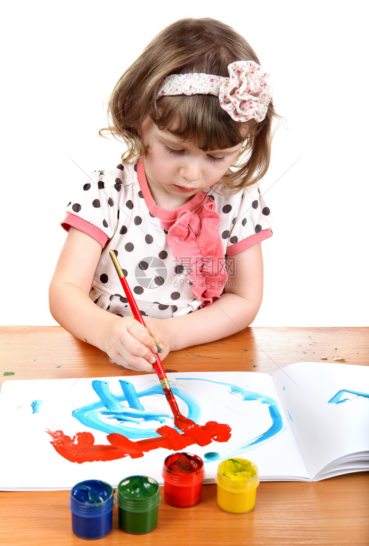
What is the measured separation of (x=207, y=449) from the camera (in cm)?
59

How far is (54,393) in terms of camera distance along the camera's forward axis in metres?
0.70

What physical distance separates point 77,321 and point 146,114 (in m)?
0.39

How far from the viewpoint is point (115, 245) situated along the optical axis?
1.01 m

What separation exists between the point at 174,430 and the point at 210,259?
1.54 ft

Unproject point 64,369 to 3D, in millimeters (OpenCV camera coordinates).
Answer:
(-198, 159, 792)

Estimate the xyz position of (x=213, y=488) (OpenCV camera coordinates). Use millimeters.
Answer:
(32, 242, 537)

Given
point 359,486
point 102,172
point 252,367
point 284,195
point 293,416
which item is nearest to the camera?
point 359,486

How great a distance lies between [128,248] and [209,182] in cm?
24

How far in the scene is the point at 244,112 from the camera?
31.0 inches

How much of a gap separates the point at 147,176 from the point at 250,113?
292 mm

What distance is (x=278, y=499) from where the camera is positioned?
20.8 inches

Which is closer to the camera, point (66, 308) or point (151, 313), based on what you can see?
point (66, 308)

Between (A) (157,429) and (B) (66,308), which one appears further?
(B) (66,308)

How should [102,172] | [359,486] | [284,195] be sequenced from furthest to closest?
1. [284,195]
2. [102,172]
3. [359,486]

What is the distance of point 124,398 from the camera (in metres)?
0.71

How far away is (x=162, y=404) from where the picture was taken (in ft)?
2.29

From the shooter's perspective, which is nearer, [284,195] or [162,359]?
[162,359]

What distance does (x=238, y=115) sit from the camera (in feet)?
2.60

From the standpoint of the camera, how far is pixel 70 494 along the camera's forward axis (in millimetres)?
507

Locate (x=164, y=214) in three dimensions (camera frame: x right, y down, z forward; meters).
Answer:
(-0.04, -0.12, 1.00)

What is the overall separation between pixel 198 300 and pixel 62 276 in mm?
307

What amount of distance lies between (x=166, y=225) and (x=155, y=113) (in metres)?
0.26
